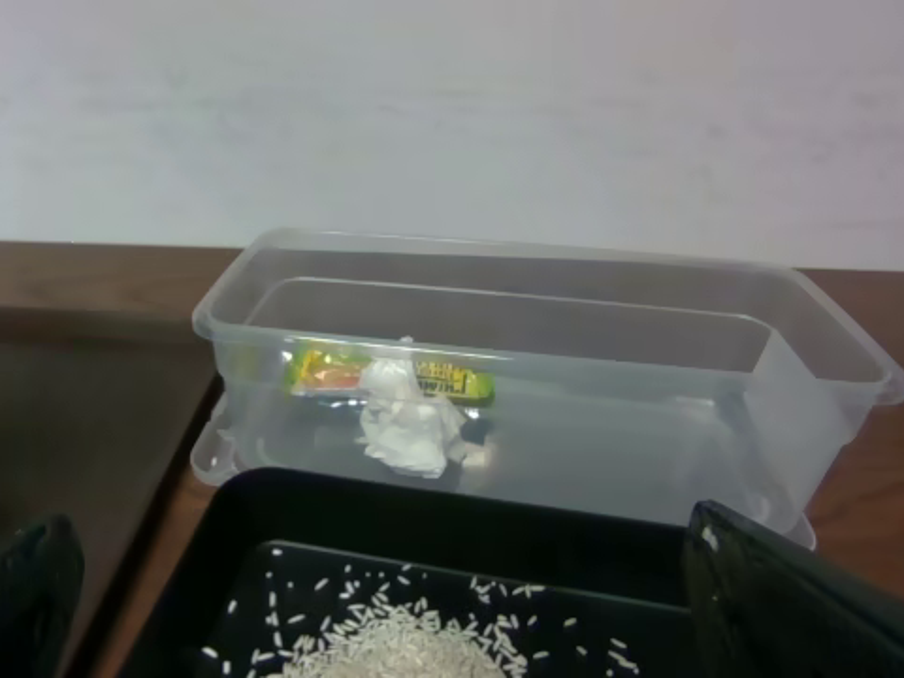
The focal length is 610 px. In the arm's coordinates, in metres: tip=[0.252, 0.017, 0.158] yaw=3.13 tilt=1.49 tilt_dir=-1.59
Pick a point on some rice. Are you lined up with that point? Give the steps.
Rice: at (413, 639)
Spot straight below the gripper: below the picture
Offset right in the picture: about 0.017 m
Offset up in the picture: about 0.094 m
Picture right, in the arm's axes = (cos(yaw), sin(yaw)) = (cos(3.13), sin(3.13)) = (-1.000, 0.012)
Picture up, in the arm's axes = (-sin(yaw), cos(yaw)) = (-0.012, -1.000)
Move = offset right * picture right + offset up * picture up = 0.017 * (-1.000, 0.012) + 0.094 * (-0.012, -1.000) = (-0.018, -0.094) m
Target = tip + move = (0.252, 0.017) + (-0.018, -0.094) = (0.234, -0.077) m
Length of the move = sqrt((-0.018)^2 + (-0.094)^2) = 0.096 m
Lined up (within 0.02 m)? 0.096 >= 0.02, so no
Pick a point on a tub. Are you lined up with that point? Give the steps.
Tub: at (827, 358)
Spot straight below the gripper: below the picture
Offset right in the picture: about 0.218 m
Offset up in the picture: about 0.184 m
Picture right, in the arm's axes = (cos(yaw), sin(yaw)) = (cos(3.13), sin(3.13)) = (-1.000, 0.012)
Picture up, in the arm's axes = (-sin(yaw), cos(yaw)) = (-0.012, -1.000)
Move = offset right * picture right + offset up * picture up = 0.218 * (-1.000, 0.012) + 0.184 * (-0.012, -1.000) = (-0.220, -0.181) m
Target = tip + move = (0.252, 0.017) + (-0.220, -0.181) = (0.032, -0.164) m
Length of the move = sqrt((-0.220)^2 + (-0.181)^2) = 0.285 m
Lined up (within 0.02 m)? 0.285 >= 0.02, so no
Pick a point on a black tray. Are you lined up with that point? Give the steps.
Black tray: at (336, 518)
Spot straight below the gripper: below the picture
Offset right in the picture: about -0.018 m
Offset up in the picture: about 0.143 m
Picture right, in the arm's axes = (cos(yaw), sin(yaw)) = (cos(3.13), sin(3.13)) = (-1.000, 0.012)
Picture up, in the arm's axes = (-sin(yaw), cos(yaw)) = (-0.012, -1.000)
Move = offset right * picture right + offset up * picture up = -0.018 * (-1.000, 0.012) + 0.143 * (-0.012, -1.000) = (0.016, -0.143) m
Target = tip + move = (0.252, 0.017) + (0.016, -0.143) = (0.268, -0.126) m
Length of the move = sqrt(0.016^2 + (-0.143)^2) = 0.144 m
Lined up (within 0.02 m)? 0.144 >= 0.02, so no
